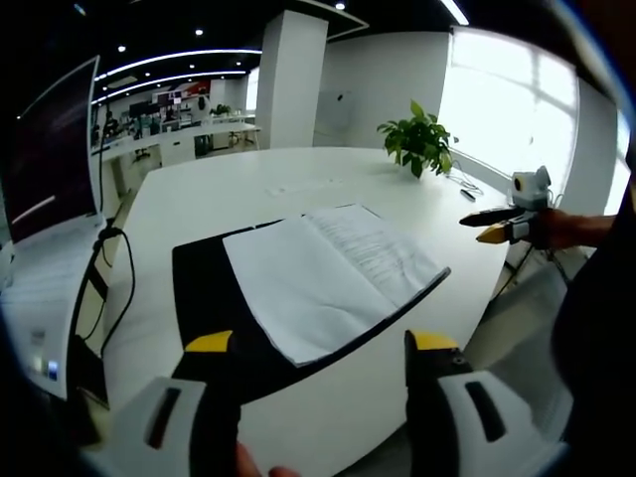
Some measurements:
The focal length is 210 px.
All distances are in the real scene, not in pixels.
the point at (305, 283)–the point at (280, 405) distance ... 19 cm
Distance (the point at (297, 121), the point at (484, 178)) ... 257 cm
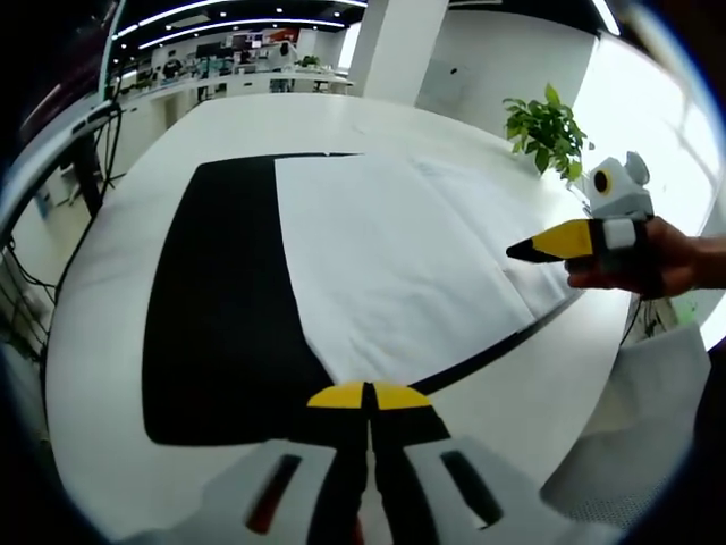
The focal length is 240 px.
the point at (465, 118)–the point at (444, 380) distance ... 324 cm
Distance (the point at (427, 106), the point at (387, 111)) ... 294 cm
